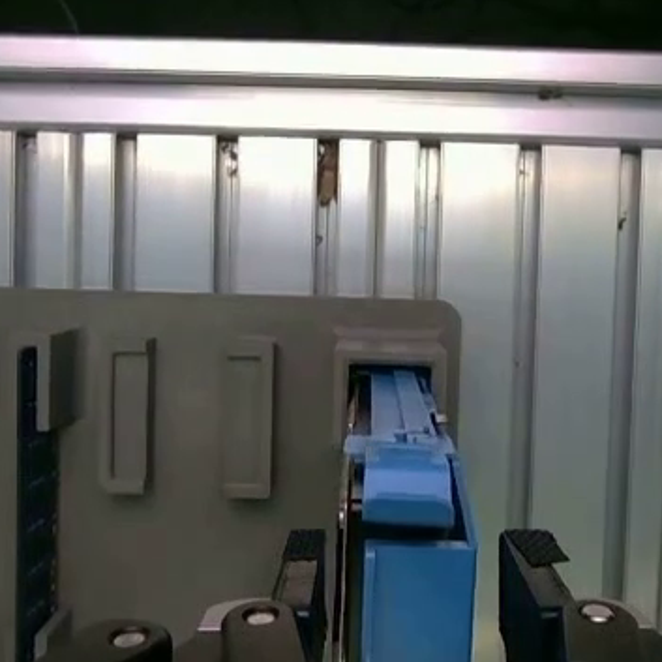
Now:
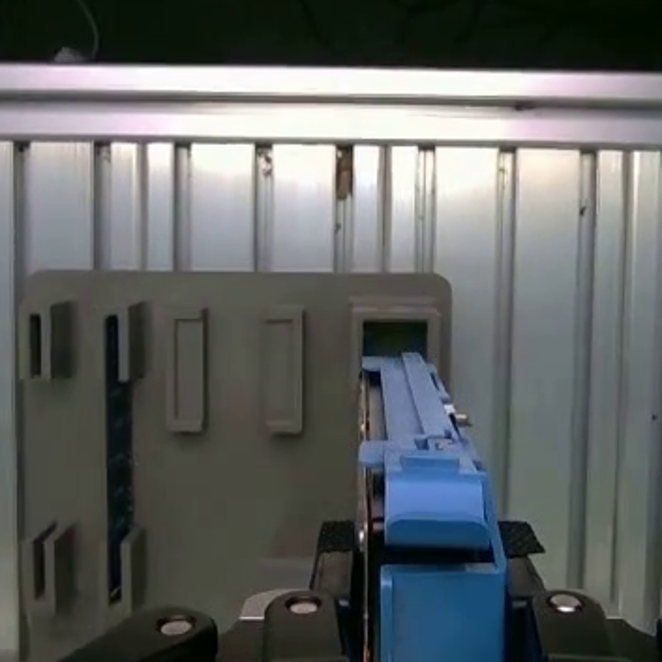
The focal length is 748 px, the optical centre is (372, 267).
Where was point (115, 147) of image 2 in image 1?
[42, 138]
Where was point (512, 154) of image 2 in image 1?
[536, 153]
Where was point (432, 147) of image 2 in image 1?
[437, 142]
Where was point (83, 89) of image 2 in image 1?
[4, 65]
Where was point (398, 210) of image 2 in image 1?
[394, 221]
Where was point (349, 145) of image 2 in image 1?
[334, 138]
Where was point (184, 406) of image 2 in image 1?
[122, 461]
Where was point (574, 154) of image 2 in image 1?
[613, 154]
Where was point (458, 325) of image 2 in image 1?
[468, 369]
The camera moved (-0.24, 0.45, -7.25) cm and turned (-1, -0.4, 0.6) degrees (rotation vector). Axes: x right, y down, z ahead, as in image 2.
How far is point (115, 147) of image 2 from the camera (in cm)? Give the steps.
Match in image 1: (42, 138)
Lens distortion: small
With the camera's turn undone = (42, 138) rotated by (1, 0.4, -0.6) degrees = (46, 128)
Shift in x = 46 - 115 = -69 px
Pixels from centre = 46 - 372 = -326 px
Depth = (focal length × move right - pixels from centre × move ahead) / shift = (748 × (-0.24) - (-326) × (-7.25)) / (-69) = (-179.52 - 2363.5) / (-69) = -2543.02 / (-69) = 36.9 cm
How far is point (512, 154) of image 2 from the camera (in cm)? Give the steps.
Match in image 1: (536, 153)
Lens distortion: small
With the camera's turn undone = (536, 153) rotated by (1, 0.4, -0.6) degrees = (541, 138)
Shift in x = 541 - 512 = 29 px
Pixels from centre = 541 - 372 = 169 px
Depth = (focal length × move right - pixels from centre × move ahead) / shift = (748 × (-0.24) - 169 × (-7.25)) / 29 = (-179.52 - (-1225.25)) / 29 = 1045.73 / 29 = 36.1 cm
